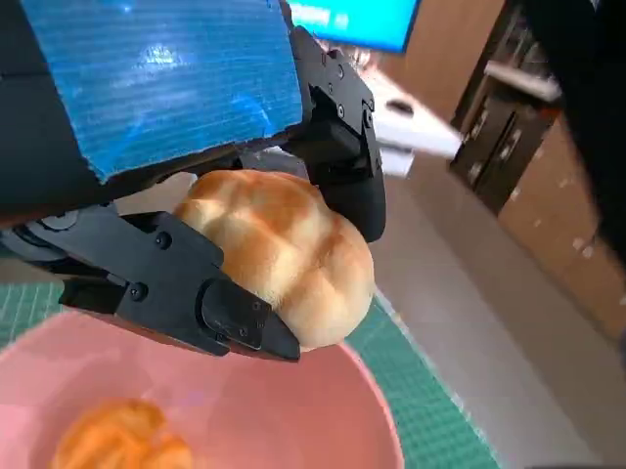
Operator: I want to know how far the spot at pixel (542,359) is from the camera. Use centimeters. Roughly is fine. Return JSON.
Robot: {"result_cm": 151}
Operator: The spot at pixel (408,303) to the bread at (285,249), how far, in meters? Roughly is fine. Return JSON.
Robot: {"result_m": 1.58}
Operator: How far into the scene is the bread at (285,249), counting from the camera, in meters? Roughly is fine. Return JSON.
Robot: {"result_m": 0.11}
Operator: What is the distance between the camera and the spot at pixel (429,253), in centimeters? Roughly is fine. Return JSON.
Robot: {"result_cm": 199}
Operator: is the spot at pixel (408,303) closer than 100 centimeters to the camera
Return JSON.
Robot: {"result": false}
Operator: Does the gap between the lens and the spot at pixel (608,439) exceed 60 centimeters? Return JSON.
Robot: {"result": true}
